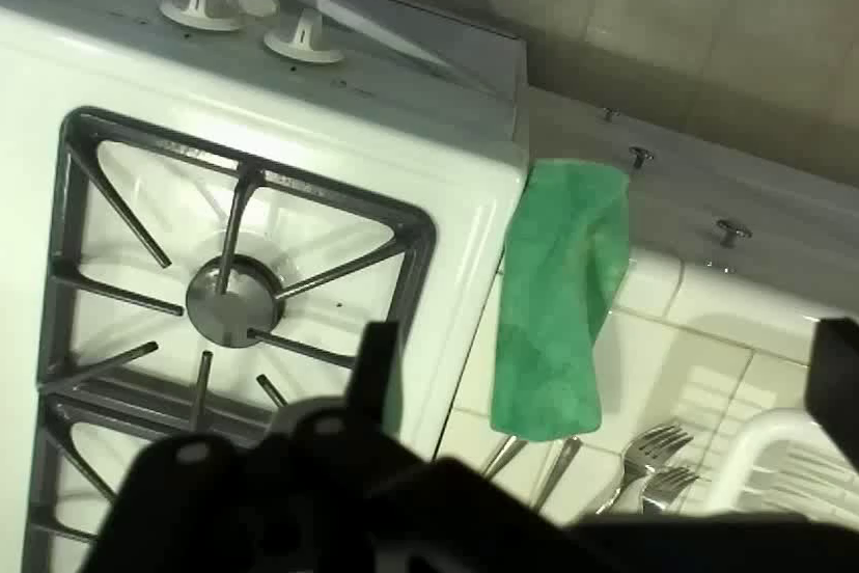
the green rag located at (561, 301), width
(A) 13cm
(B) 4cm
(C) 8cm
(C) 8cm
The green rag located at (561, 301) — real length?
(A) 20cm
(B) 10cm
(A) 20cm
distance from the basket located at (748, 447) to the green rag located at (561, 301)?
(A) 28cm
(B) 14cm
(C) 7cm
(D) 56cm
(B) 14cm
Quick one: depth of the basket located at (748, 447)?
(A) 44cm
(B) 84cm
(A) 44cm
